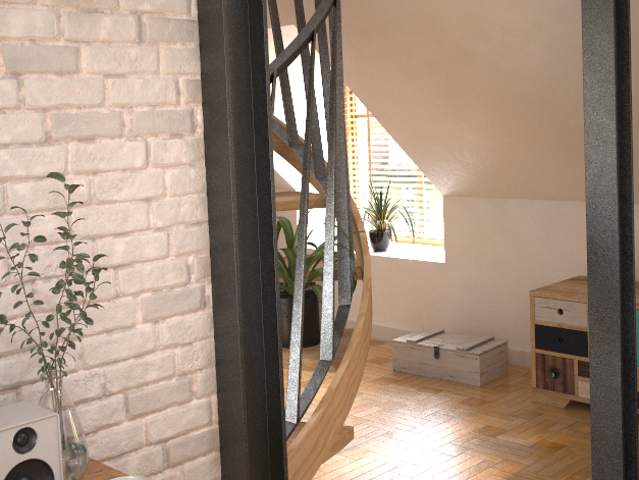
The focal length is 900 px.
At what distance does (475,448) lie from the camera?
178 inches

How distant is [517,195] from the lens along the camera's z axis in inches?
226

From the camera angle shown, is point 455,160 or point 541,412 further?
point 455,160

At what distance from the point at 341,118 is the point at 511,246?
3034 mm

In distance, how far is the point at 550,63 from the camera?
14.5ft

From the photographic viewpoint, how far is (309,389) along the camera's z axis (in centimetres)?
280

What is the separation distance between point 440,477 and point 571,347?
124 centimetres

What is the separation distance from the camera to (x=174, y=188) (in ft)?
6.96

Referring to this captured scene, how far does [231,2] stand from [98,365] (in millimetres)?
906

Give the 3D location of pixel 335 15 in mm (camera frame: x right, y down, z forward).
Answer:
(53, -730, 2903)

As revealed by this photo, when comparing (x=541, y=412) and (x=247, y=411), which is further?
(x=541, y=412)

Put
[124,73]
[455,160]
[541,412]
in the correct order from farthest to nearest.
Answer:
[455,160] → [541,412] → [124,73]

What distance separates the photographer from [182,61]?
6.92ft

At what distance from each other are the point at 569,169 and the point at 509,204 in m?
0.68

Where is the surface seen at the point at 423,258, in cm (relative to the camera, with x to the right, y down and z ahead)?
(74, 13, 648)

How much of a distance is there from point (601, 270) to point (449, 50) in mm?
1628

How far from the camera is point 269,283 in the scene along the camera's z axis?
226 centimetres

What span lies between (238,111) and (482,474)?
2.63 m

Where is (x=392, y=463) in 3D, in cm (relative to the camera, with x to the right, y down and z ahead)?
(35, 106, 439)

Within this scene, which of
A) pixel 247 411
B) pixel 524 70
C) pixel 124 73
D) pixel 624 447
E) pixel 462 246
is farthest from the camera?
pixel 462 246

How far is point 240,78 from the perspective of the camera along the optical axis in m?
2.19

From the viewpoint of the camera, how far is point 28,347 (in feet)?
6.18

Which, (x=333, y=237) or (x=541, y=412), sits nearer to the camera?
(x=333, y=237)
